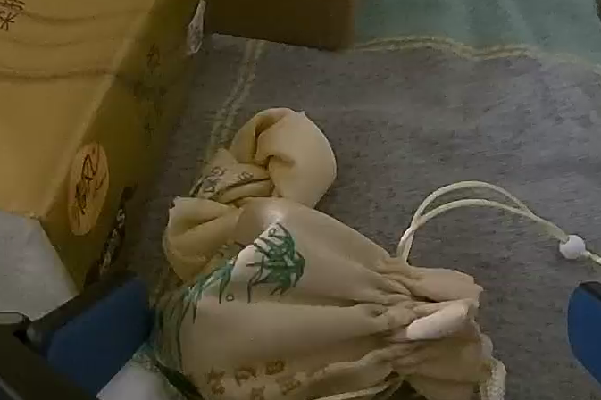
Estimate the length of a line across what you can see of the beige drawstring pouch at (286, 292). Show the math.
Physical size ≈ 9.4 cm
Edge pixels: (163, 247), (504, 373)
Apparent size = sqrt((504 - 163)^2 + (373 - 247)^2) = 364 px
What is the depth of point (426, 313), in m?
0.150
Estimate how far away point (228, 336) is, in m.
0.139
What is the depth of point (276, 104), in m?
0.242
